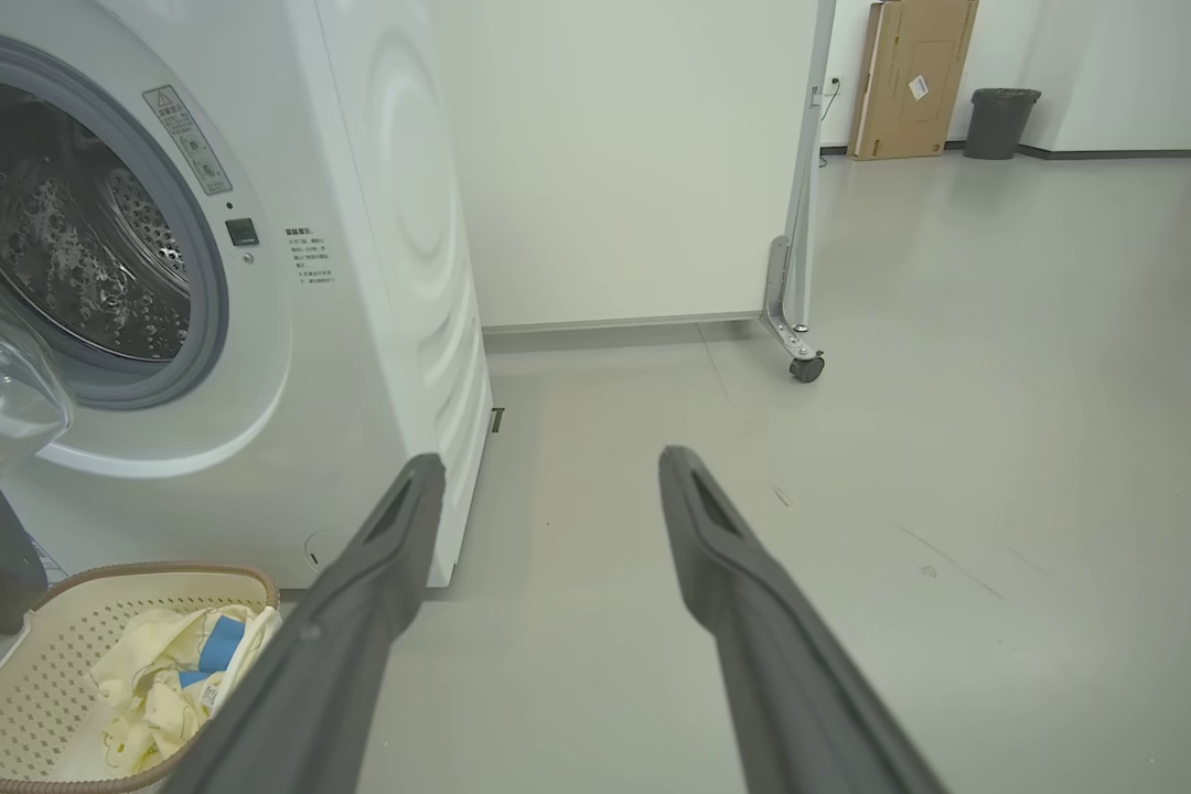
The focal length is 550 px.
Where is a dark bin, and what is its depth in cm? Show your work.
Location: (1002, 106)
Edges: (971, 119), (1024, 127)
Apparent size = sqrt((1024 - 971)**2 + (127 - 119)**2) = 54 px
Actual size ~ 23.7 cm
Depth = focal length * actual size / apparent size = 550 * 23.7 / 54 = 241.4 cm
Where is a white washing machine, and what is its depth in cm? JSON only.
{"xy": [180, 152], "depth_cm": 42.2}
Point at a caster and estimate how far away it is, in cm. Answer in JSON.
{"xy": [806, 367], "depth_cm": 105.0}
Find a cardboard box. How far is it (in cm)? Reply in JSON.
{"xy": [920, 29], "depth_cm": 242.8}
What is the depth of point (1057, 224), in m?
1.702
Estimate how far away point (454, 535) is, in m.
0.725
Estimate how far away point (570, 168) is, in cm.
102.5
